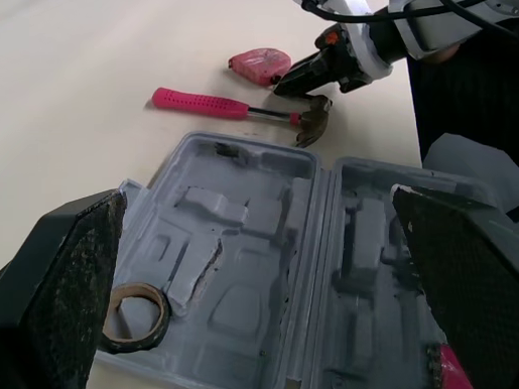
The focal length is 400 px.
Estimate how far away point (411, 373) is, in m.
0.21
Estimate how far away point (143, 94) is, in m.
0.43
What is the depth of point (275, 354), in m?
0.21
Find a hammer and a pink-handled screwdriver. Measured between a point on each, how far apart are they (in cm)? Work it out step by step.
Hammer: at (310, 121), depth ≈ 36.9 cm
Pink-handled screwdriver: at (215, 106), depth ≈ 39.8 cm
Gap across the image ≈ 9.1 cm
Depth gap = 39.8 - 36.9 = 2.9 cm
Straight-line distance = √(gap across the image² + depth gap²) = √(9.1² + 2.9²) = 9.6 cm
